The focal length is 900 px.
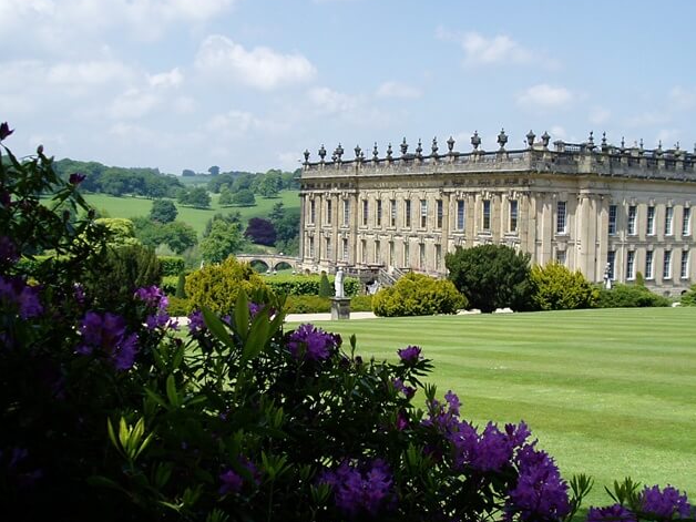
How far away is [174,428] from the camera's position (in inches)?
112

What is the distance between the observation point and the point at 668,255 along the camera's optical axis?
68.3 m

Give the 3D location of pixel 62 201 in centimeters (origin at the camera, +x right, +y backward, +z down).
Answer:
(-115, -368, -24)

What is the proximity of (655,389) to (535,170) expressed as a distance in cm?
4893

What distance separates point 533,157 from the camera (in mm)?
61277

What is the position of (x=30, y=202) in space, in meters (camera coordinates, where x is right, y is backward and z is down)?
(-1.27, -3.64, -0.23)

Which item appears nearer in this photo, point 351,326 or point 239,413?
point 239,413

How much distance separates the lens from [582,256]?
62478mm

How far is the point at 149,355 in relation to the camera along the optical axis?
398 cm

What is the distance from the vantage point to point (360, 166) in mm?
77877

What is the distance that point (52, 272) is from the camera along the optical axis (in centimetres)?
386

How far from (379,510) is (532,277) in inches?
1710

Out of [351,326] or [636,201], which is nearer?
[351,326]

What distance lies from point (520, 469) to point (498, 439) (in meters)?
0.15

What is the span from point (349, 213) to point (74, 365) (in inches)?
3018

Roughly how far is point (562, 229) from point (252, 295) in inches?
2404

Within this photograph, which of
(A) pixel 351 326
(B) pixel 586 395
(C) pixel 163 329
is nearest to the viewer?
(C) pixel 163 329

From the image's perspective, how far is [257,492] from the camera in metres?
2.85

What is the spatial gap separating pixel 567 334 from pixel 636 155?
44796 millimetres

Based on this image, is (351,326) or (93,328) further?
(351,326)

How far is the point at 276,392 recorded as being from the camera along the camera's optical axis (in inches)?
150

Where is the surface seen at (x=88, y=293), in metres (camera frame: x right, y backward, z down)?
(-1.14, -3.96, 0.14)

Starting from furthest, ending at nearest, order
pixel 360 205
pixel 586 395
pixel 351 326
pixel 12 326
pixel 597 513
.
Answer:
pixel 360 205 → pixel 351 326 → pixel 586 395 → pixel 597 513 → pixel 12 326
